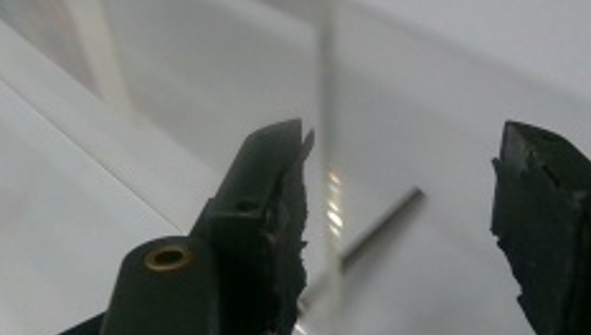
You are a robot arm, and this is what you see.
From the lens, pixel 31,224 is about 24.7 cm away.
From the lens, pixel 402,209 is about 21.6 cm away.
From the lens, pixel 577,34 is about 25.4 cm away.
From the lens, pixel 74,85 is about 29.8 cm away.
